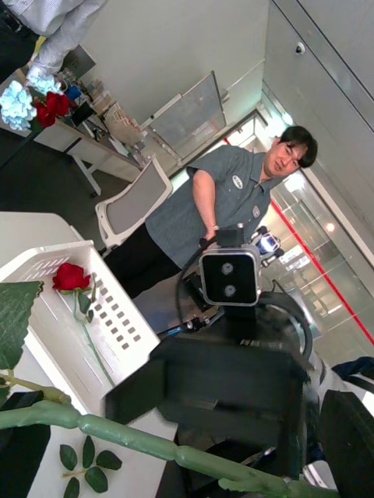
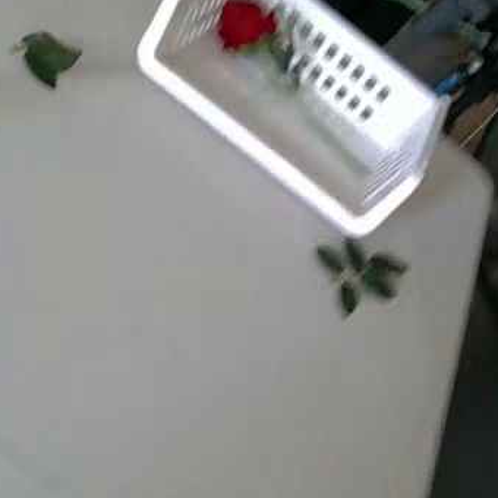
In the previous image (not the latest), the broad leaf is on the left.
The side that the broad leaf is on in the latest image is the left.
